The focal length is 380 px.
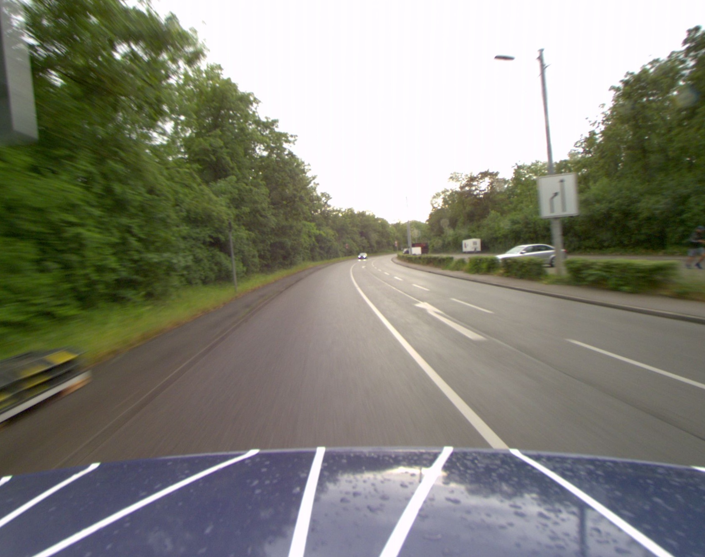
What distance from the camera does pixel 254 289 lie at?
1678cm

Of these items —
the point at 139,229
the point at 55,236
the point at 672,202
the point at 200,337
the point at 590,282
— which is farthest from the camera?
the point at 672,202

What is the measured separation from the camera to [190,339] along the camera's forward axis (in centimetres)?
726

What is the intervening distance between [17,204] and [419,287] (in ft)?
46.9

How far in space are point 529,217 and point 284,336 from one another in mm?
49578

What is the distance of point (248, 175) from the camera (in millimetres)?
24795

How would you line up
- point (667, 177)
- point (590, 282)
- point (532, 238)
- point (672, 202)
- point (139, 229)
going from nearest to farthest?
1. point (139, 229)
2. point (590, 282)
3. point (672, 202)
4. point (667, 177)
5. point (532, 238)

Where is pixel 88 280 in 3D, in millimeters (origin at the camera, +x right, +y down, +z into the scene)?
(-5957, 51, 7984)

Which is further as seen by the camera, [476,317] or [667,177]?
[667,177]

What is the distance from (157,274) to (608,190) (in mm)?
40693

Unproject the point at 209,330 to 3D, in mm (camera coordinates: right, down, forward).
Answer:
(-3157, 1135, 8061)

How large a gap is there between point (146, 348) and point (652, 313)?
424 inches

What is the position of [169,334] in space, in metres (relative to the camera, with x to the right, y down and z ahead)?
(-3.93, 1.19, 7.77)

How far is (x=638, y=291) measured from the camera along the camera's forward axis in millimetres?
11193

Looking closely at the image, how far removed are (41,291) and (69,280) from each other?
137 cm

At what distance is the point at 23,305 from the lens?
6.51m

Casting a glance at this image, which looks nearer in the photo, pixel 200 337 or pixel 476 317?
pixel 200 337

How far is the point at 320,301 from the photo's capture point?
13.2 metres

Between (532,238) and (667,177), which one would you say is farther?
(532,238)

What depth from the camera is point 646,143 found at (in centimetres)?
3413

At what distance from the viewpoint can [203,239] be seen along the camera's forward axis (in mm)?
18272

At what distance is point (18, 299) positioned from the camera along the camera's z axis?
6403mm

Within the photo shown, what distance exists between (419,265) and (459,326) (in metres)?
28.9
